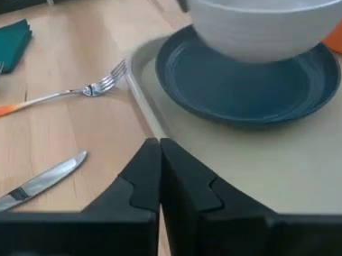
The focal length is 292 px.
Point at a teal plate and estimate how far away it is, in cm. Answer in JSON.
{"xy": [252, 82], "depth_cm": 34.1}
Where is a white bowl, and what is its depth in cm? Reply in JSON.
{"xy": [273, 1], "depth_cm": 31.6}
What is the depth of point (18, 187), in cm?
29.0
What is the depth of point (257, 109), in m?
0.31
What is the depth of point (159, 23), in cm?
48.6
